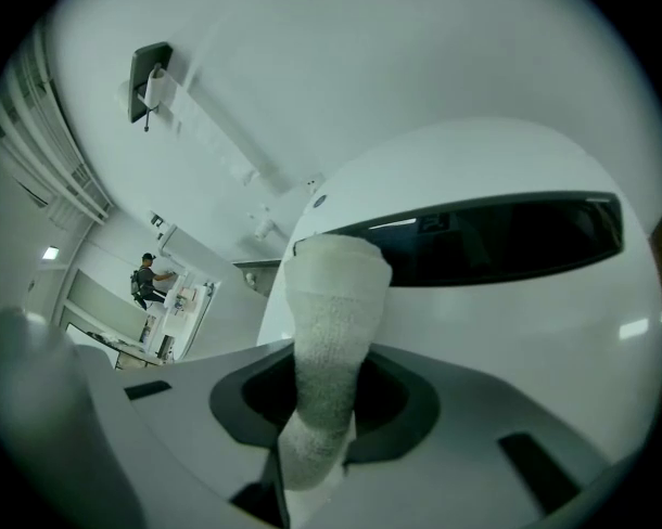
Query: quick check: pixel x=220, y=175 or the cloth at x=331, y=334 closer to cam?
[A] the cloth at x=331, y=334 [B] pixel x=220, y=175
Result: A
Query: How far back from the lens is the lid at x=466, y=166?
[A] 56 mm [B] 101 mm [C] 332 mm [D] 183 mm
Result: B
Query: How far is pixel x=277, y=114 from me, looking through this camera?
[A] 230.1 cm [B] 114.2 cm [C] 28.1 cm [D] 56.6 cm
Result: C
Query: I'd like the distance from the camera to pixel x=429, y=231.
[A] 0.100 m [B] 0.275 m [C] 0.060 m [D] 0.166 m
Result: A
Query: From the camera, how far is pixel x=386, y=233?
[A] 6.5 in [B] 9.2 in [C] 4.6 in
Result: C
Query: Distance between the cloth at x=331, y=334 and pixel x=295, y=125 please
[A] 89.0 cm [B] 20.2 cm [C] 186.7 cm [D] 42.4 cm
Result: D
